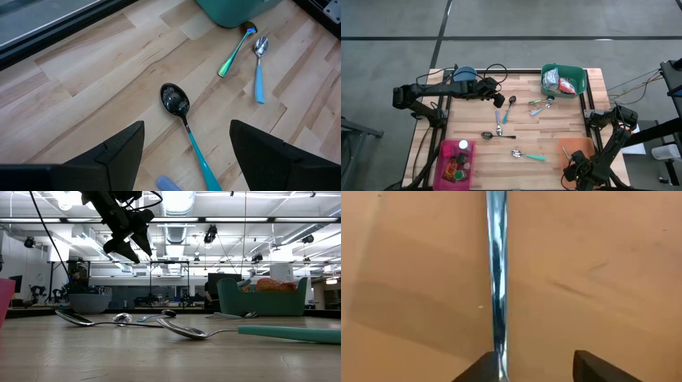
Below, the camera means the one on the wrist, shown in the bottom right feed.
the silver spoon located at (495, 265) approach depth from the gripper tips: 3 centimeters
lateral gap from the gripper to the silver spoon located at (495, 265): left 2 centimeters
